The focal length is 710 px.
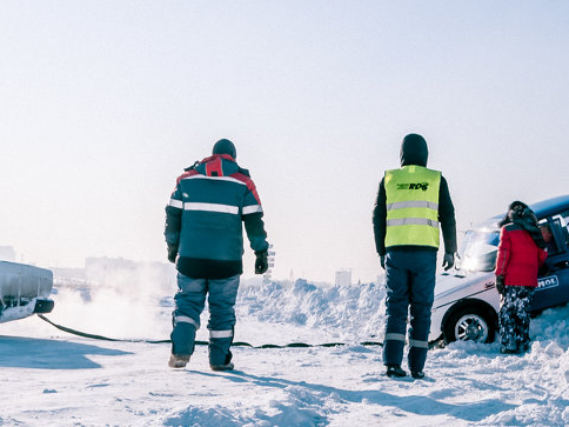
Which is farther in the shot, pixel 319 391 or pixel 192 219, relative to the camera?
pixel 192 219

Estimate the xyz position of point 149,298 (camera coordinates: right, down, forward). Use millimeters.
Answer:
(-6175, 4039, 33267)

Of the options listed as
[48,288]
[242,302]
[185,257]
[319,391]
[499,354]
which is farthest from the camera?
[242,302]

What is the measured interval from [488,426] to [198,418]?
1790mm

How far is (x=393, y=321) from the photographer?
6.99 m

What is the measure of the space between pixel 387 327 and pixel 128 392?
9.62ft

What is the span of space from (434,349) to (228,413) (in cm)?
517

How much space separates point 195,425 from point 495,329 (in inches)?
234

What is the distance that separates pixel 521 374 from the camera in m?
7.13

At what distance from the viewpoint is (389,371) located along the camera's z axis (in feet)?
22.2

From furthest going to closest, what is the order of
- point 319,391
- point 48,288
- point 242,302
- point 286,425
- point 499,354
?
point 242,302, point 48,288, point 499,354, point 319,391, point 286,425

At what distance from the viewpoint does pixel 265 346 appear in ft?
30.1

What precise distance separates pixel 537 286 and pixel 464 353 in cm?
146

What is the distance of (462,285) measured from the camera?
931 cm

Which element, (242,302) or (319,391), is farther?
(242,302)

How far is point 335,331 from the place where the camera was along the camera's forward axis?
55.4 feet

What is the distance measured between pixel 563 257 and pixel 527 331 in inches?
60.2

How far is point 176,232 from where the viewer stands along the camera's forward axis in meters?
7.08

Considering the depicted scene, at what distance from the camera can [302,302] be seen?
22.6 metres

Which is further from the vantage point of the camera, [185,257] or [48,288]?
[48,288]

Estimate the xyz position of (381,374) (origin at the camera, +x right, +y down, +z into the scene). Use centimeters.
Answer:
(96, 160, 687)

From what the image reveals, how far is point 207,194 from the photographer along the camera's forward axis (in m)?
6.93

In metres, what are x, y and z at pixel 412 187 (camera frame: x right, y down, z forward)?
(1.28, -0.23, 7.04)
